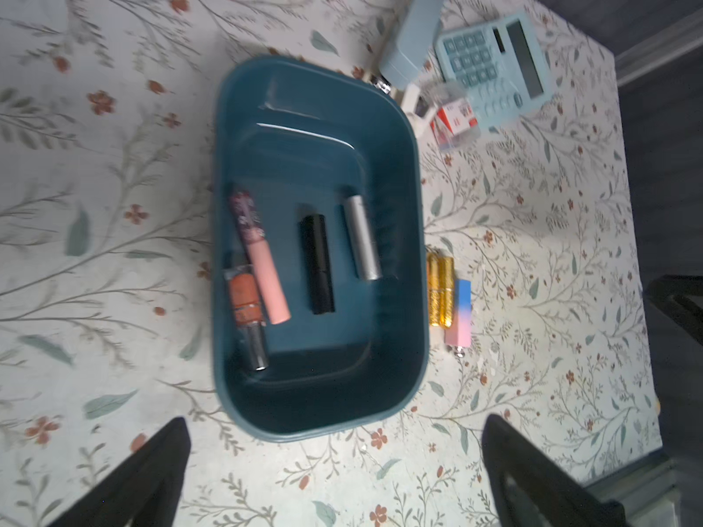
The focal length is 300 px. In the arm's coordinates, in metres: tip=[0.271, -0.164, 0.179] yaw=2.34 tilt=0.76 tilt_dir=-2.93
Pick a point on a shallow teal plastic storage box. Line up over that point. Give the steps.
Shallow teal plastic storage box: at (314, 138)
Where the gripper would land: (247, 363)
Error right in the picture ≈ 0.057 m
Error up in the picture ≈ 0.188 m
Picture right, in the arm's axes = (cos(yaw), sin(yaw)) = (cos(2.34), sin(2.34)) = (-0.696, 0.718)
Picture up, in the arm's axes = (-sin(yaw), cos(yaw)) = (-0.718, -0.696)
Move = error right × picture right + error up × picture up = 0.057 × (-0.696, 0.718) + 0.188 × (-0.718, -0.696) = (-0.175, -0.090) m
Target = tip + move = (0.271, -0.164) + (-0.175, -0.090) = (0.096, -0.254) m
Distance to move = √((-0.175)² + (-0.090)²) = 0.197 m
Lined up already (within 0.02 m)? 0.197 ≥ 0.02, so no
